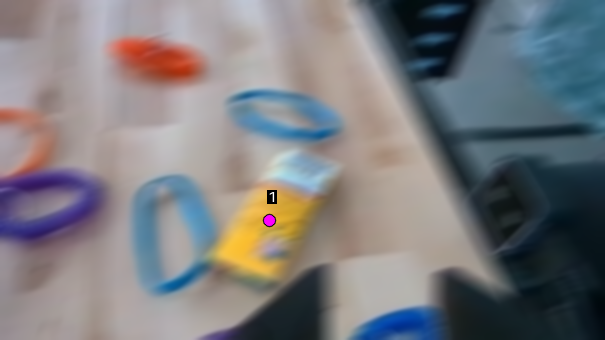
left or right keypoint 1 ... Left.
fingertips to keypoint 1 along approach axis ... 0.131 m.
